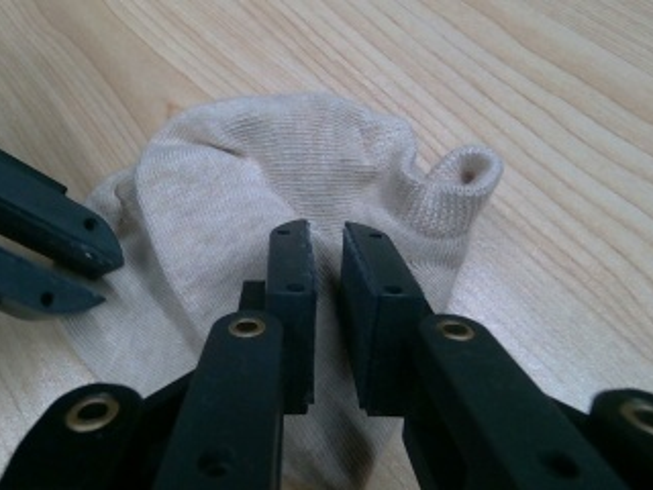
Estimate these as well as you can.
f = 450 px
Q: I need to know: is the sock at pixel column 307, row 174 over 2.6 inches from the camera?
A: yes
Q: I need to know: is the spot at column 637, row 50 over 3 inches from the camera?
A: yes
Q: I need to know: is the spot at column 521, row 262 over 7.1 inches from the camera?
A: no
